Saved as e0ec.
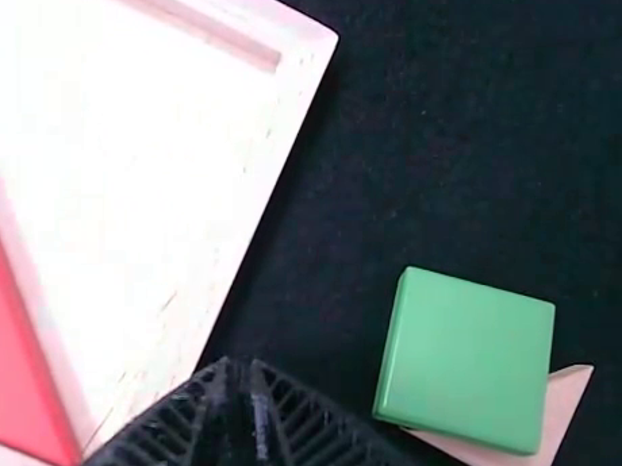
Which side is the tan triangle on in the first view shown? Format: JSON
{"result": "right"}
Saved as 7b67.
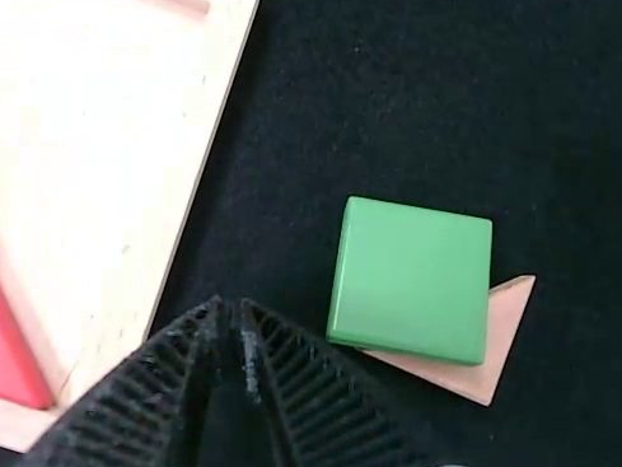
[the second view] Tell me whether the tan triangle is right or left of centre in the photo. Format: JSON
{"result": "right"}
